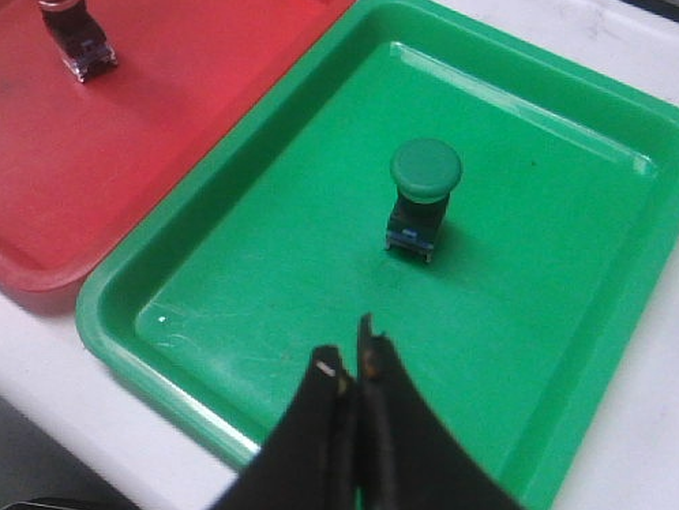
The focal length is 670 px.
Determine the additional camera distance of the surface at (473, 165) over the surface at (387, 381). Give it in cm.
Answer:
By about 34.4 cm.
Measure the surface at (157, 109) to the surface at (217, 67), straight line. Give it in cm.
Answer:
Approximately 5.5 cm.
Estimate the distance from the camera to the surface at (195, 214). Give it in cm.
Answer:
Close to 40.3 cm.
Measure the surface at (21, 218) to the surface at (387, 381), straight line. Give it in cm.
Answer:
Around 38.4 cm.
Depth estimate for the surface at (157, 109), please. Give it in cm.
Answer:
Approximately 46.2 cm.
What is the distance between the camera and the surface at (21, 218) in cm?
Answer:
It's roughly 42.0 cm from the lens.
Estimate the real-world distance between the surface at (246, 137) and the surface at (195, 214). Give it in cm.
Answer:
6.0 cm or so.
